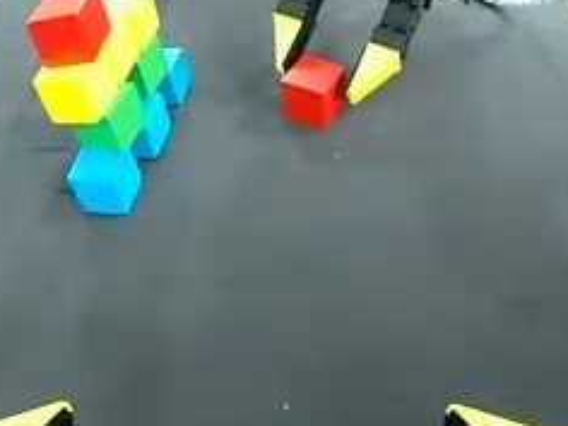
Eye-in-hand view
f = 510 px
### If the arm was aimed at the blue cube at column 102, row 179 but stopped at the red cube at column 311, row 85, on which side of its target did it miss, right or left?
right

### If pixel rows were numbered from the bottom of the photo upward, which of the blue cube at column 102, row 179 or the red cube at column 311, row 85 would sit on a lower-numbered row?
the blue cube

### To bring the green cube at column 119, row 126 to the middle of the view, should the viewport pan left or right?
left

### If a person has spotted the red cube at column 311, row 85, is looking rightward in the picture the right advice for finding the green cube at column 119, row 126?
no

